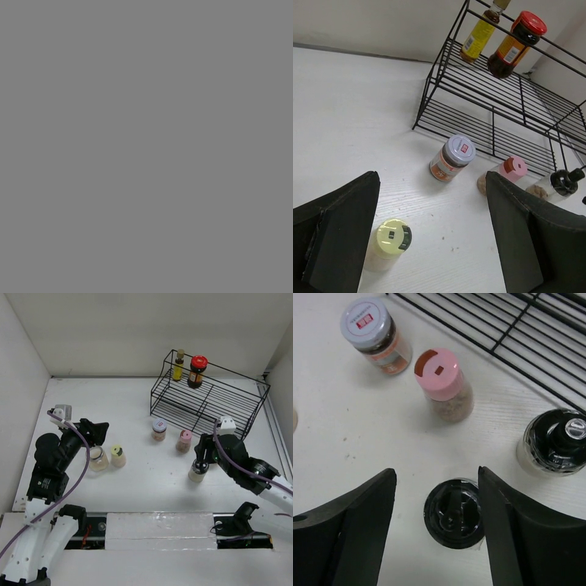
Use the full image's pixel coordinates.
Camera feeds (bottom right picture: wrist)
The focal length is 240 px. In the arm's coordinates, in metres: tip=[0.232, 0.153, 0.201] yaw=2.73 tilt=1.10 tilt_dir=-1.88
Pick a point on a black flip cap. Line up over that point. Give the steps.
Black flip cap: pixel (455, 513)
Spot straight below the gripper: (454, 478)
Offset right in the picture ~ 0.001 m
Offset up in the picture ~ -0.029 m
Picture right, in the arm's axes = (cos(yaw), sin(yaw)) = (cos(2.73), sin(2.73)) = (-0.916, 0.400)
Picture up, in the arm's axes = (-sin(yaw), cos(yaw)) = (-0.400, -0.916)
Move = offset right * picture right + offset up * picture up = 0.001 * (-0.916, 0.400) + (-0.029) * (-0.400, -0.916) = (0.011, 0.027) m
New position = tip + move = (0.232, 0.153) + (0.011, 0.027) = (0.243, 0.180) m
Length of the move = sqrt(0.011**2 + 0.027**2) = 0.029 m
Lined up already (within 0.02 m)? 0.029 >= 0.02, so no
